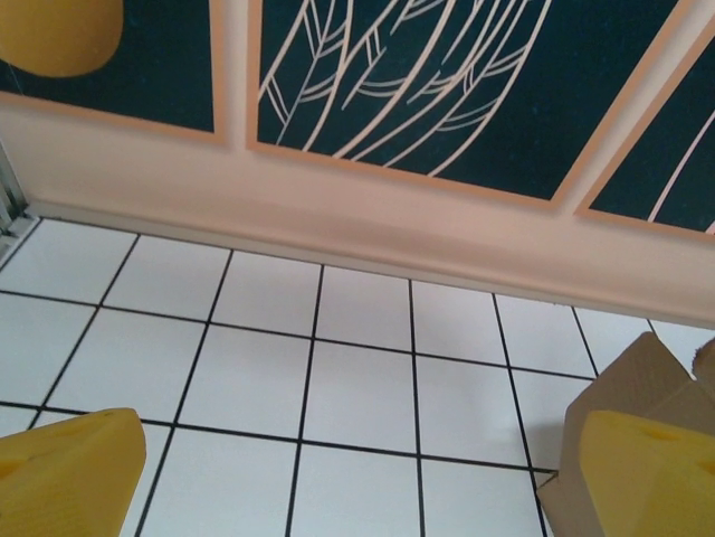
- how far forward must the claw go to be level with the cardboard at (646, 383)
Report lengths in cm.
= 12
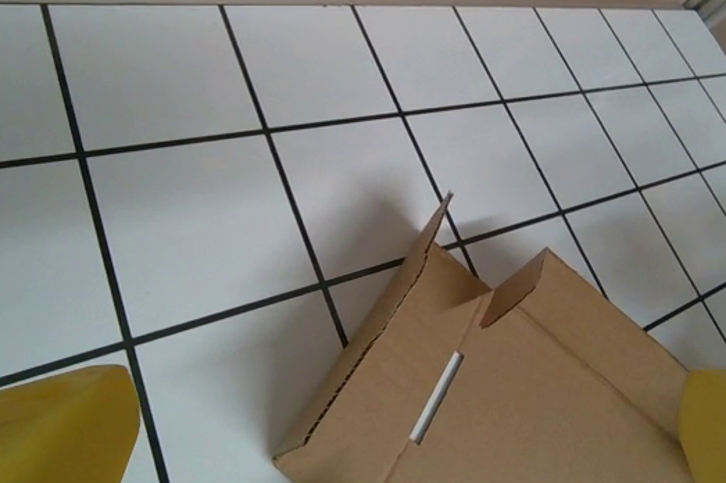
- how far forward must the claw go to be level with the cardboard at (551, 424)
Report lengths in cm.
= 15
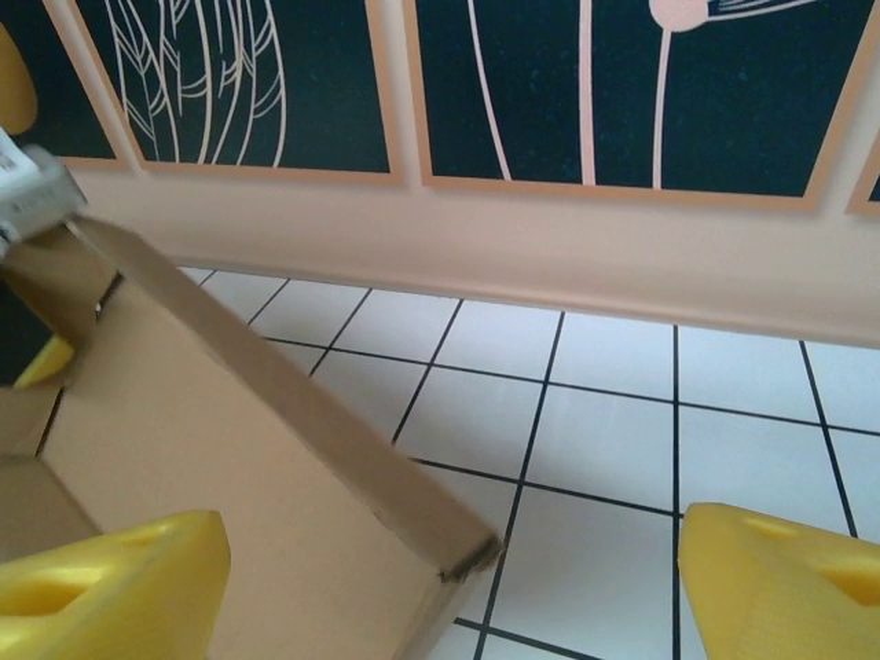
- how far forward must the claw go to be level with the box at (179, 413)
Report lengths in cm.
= 18
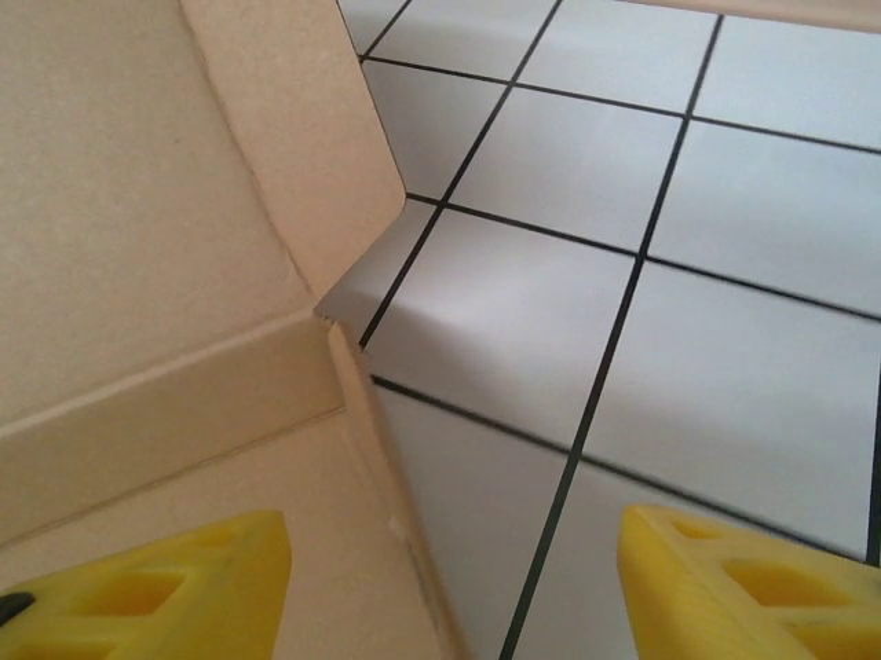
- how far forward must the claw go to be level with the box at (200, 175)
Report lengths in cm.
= 11
